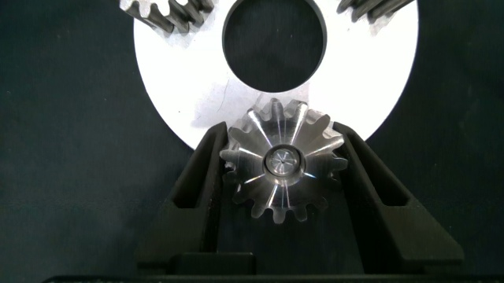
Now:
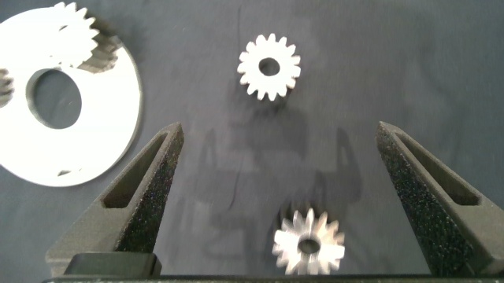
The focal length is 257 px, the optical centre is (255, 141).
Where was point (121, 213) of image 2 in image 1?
on the gripper
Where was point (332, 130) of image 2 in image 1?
out of view
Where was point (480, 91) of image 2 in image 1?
out of view
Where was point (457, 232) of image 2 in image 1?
on the gripper
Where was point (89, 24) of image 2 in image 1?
out of view
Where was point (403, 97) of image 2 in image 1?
out of view
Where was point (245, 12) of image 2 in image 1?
out of view
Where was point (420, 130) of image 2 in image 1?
out of view
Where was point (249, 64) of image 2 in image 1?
out of view
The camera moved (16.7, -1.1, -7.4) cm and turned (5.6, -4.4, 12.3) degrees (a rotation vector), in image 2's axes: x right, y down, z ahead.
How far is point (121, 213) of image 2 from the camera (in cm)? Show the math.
Same point in image 1: it moves with the camera, so can't triangulate
Depth ≈ 7.5 cm
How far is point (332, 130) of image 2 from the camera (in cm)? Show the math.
Same point in image 1: out of view, so can't triangulate
Depth ≈ 19.4 cm
